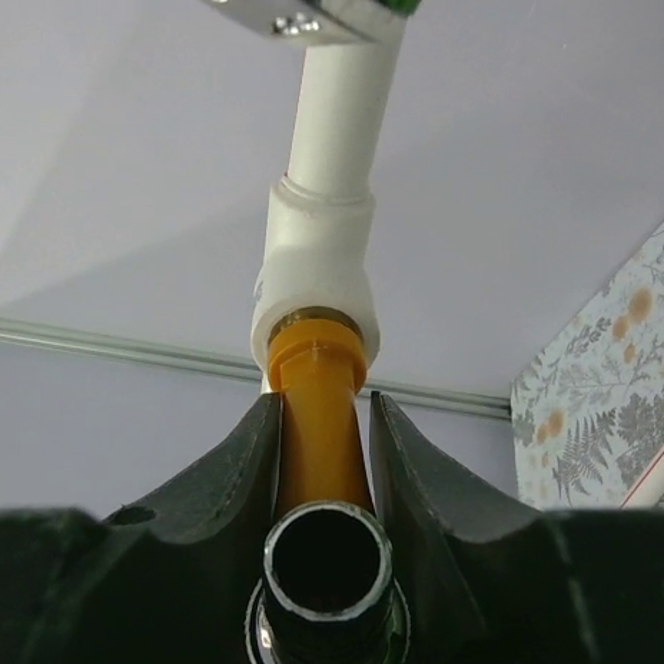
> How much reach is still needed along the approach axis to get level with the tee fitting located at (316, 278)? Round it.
0.04 m or so.
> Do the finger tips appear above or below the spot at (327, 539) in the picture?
In the picture, the finger tips are above the spot at (327, 539).
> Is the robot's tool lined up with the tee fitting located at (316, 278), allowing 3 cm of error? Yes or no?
yes
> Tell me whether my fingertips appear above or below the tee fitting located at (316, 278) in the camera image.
In the camera image, the fingertips are below the tee fitting located at (316, 278).
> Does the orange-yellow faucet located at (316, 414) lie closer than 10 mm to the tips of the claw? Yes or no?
no
